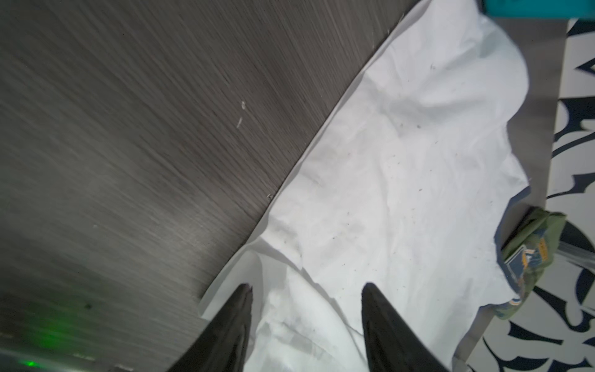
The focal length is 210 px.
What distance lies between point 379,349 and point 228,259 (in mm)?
123

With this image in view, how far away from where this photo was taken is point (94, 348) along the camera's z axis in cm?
13.3

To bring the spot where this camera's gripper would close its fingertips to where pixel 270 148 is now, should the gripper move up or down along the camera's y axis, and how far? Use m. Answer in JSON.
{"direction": "up", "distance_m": 0.073}

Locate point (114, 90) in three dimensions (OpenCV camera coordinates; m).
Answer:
(-0.098, -0.043, 0.108)

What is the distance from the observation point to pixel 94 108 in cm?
10.6

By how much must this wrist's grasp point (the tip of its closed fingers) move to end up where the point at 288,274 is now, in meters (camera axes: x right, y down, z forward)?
(-0.012, 0.029, 0.091)

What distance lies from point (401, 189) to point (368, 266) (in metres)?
0.09

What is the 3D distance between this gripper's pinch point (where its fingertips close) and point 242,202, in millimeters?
84

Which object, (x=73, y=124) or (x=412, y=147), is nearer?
(x=73, y=124)

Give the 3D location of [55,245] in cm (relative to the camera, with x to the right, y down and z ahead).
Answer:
(-13.3, 3.3, 11.2)

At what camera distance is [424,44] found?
20.2 cm

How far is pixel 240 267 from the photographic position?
6.46 inches

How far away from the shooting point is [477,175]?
32.4 centimetres

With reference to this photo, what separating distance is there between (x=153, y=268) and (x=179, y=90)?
10.8 centimetres

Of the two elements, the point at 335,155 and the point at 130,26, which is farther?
the point at 335,155

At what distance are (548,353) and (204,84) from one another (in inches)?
38.66

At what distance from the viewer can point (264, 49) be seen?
0.14 meters

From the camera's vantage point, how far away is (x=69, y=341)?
0.13m

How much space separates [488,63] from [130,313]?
0.42 m

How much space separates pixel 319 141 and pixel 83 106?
5.58 inches

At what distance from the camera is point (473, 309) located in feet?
1.48

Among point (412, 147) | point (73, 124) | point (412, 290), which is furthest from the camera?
point (412, 290)

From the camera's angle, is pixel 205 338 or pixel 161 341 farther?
pixel 161 341

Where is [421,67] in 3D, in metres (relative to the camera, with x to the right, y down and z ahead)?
(0.119, -0.104, 0.207)

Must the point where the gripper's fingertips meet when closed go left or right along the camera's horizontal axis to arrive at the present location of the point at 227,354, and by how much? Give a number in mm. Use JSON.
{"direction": "left", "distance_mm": 24}

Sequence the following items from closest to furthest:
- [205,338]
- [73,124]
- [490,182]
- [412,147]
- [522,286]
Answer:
[205,338]
[73,124]
[412,147]
[490,182]
[522,286]

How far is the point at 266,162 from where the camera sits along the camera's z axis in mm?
157
